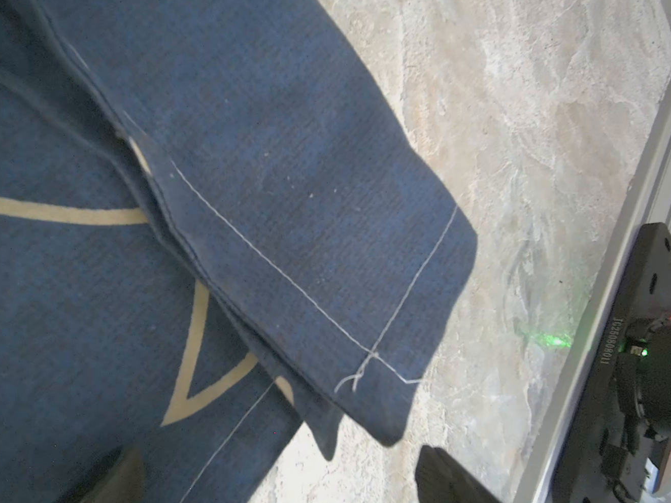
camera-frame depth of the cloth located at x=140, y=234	9.8 centimetres
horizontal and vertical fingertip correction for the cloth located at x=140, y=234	Left: 4.2 centimetres and up: 4.9 centimetres
